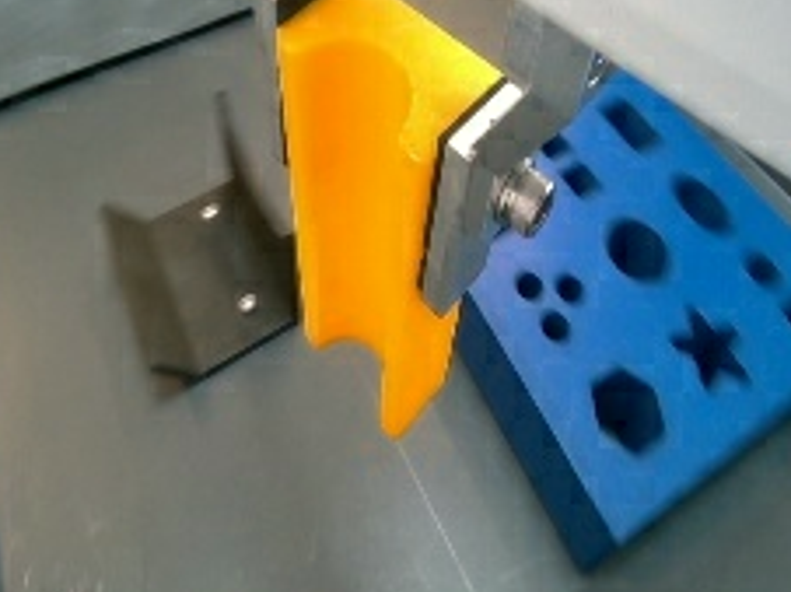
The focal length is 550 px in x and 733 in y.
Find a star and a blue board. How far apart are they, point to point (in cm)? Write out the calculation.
Star: pixel (708, 348), depth ≈ 34.1 cm
Blue board: pixel (628, 352), depth ≈ 33.5 cm
Offset in the image plane ≈ 5.5 cm
Depth offset = 34.1 - 33.5 = 0.6 cm
Total distance = √(offset in the image plane² + depth offset²) = √(5.5² + 0.6²) = 5.5 cm
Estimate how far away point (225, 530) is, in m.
0.336
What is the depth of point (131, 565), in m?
0.326
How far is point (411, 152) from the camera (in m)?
0.110
